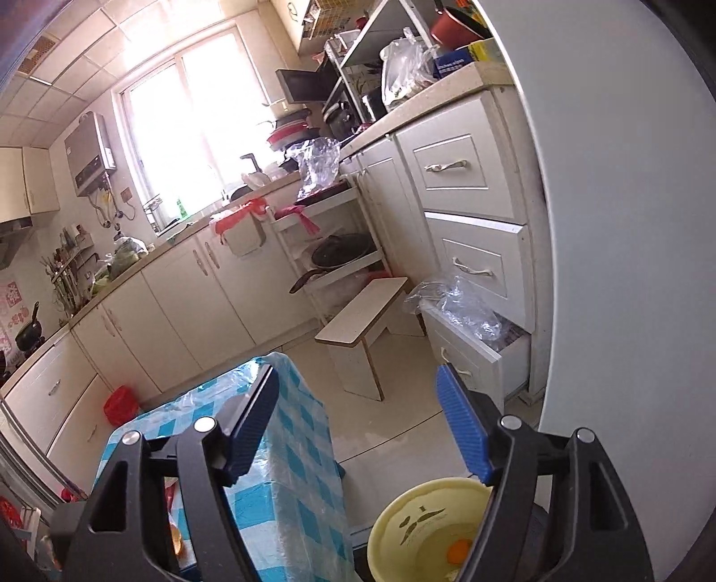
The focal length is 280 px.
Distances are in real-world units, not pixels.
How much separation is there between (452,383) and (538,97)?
187 millimetres

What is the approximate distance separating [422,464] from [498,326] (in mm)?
402

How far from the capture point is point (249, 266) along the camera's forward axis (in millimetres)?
1215

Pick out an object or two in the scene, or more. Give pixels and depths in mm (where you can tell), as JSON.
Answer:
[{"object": "peel scrap", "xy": [459, 549]}, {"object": "yellow bin", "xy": [403, 528], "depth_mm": 348}]

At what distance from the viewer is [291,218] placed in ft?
3.119

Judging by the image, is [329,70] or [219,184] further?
[219,184]

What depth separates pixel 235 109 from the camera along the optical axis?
4.548 feet

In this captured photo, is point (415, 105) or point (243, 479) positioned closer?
point (243, 479)

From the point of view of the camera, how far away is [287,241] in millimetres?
1146

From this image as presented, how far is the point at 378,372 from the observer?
0.992m

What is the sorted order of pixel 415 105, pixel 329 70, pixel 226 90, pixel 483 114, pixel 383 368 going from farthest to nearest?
1. pixel 226 90
2. pixel 329 70
3. pixel 383 368
4. pixel 415 105
5. pixel 483 114

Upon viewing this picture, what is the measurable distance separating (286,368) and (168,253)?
950mm

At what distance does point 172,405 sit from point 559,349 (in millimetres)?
675

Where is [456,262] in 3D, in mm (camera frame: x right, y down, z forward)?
(227, -88, 604)

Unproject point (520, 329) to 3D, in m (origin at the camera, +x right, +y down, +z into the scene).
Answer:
(0.339, 0.061, 0.502)

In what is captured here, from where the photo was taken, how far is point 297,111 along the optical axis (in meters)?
1.255

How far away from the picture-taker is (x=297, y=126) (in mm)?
1229

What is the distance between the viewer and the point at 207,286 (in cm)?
118.9
